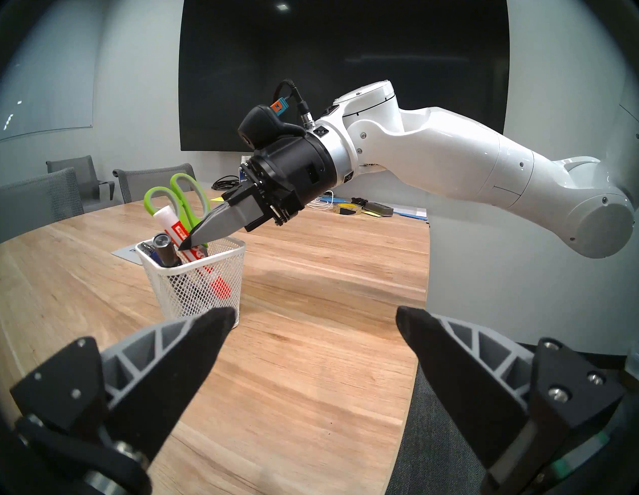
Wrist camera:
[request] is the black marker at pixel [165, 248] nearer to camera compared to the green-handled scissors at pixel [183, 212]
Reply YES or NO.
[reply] YES
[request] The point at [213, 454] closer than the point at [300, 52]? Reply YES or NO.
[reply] YES
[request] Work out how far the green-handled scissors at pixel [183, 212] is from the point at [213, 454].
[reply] 10.2 inches
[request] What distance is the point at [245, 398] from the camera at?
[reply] 8.4 inches
